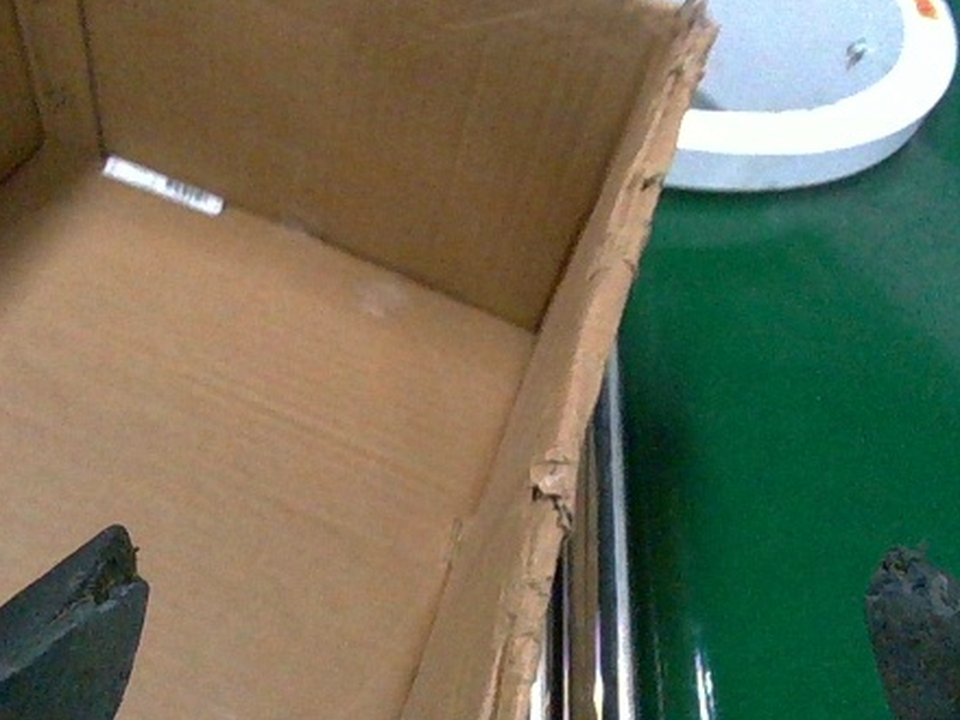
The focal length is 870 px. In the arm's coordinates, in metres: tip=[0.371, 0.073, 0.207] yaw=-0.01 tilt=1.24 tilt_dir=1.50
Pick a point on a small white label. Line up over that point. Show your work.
Small white label: pixel (166, 184)
Going straight down, the gripper lands: below the picture
Gap right in the picture: about -0.121 m
Gap up in the picture: about 0.337 m
Picture right, in the arm's axes = (cos(yaw), sin(yaw)) = (cos(-0.01), sin(-0.01)) = (1.000, -0.010)
Picture up, in the arm's axes = (-sin(yaw), cos(yaw)) = (0.010, 1.000)
Move = gap right * picture right + gap up * picture up = -0.121 * (1.000, -0.010) + 0.337 * (0.010, 1.000) = (-0.118, 0.338) m
Target = tip + move = (0.371, 0.073) + (-0.118, 0.338) = (0.253, 0.411) m
Distance to move = sqrt((-0.118)^2 + 0.338^2) = 0.358 m
Lined up to begin with (within 0.02 m)? 0.358 >= 0.02, so no
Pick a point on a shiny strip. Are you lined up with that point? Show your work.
Shiny strip: pixel (590, 690)
Going straight down, the gripper lands: below the picture
Gap right in the picture: about 0.101 m
Gap up in the picture: about 0.083 m
Picture right, in the arm's axes = (cos(yaw), sin(yaw)) = (cos(-0.01), sin(-0.01)) = (1.000, -0.010)
Picture up, in the arm's axes = (-sin(yaw), cos(yaw)) = (0.010, 1.000)
Move = gap right * picture right + gap up * picture up = 0.101 * (1.000, -0.010) + 0.083 * (0.010, 1.000) = (0.102, 0.082) m
Target = tip + move = (0.371, 0.073) + (0.102, 0.082) = (0.473, 0.155) m
Distance to move = sqrt(0.102^2 + 0.082^2) = 0.131 m
Lined up (within 0.02 m)? 0.131 >= 0.02, so no
